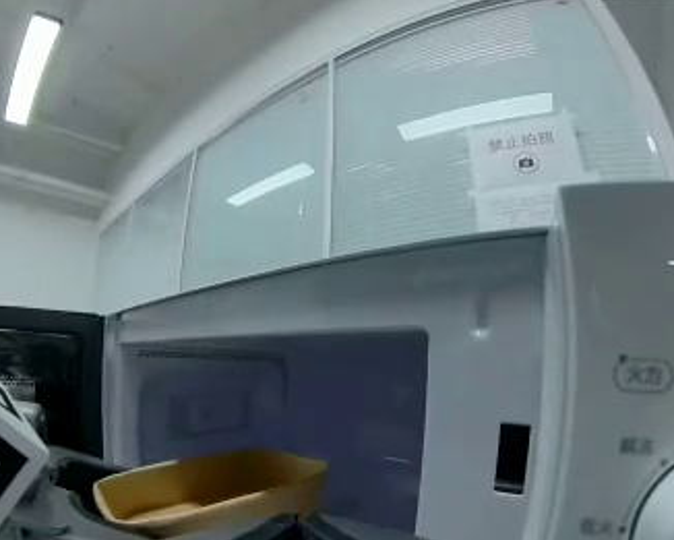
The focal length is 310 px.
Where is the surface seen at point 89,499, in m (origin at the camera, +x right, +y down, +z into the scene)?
(-0.173, 0.149, 0.138)

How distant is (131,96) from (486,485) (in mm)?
3876

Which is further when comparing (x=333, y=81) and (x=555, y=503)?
(x=333, y=81)

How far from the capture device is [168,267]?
192.1cm

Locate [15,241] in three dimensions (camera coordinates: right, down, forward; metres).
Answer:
(-3.397, -0.569, 2.485)

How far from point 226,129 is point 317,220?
1.10 m

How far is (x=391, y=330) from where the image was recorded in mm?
117

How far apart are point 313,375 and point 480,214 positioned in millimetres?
742

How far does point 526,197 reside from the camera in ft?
2.82

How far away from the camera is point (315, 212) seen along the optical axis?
1288mm

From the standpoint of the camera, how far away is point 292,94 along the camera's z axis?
159.4 centimetres

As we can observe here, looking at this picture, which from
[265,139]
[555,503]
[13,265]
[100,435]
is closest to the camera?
[555,503]

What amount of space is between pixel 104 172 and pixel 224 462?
419.8cm

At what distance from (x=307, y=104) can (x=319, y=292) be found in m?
1.59

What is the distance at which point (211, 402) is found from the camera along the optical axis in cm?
35.2

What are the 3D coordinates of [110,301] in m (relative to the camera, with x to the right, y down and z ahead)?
(-2.114, 0.186, 2.528)

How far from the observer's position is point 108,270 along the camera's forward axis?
2.71 metres

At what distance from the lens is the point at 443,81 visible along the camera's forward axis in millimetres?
1115

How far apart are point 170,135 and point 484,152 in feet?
7.93

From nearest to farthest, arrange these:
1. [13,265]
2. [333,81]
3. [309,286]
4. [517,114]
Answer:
[309,286]
[517,114]
[333,81]
[13,265]

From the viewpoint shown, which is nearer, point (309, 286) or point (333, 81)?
point (309, 286)

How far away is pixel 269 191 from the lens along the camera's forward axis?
58.64 inches

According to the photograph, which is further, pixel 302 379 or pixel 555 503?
pixel 302 379
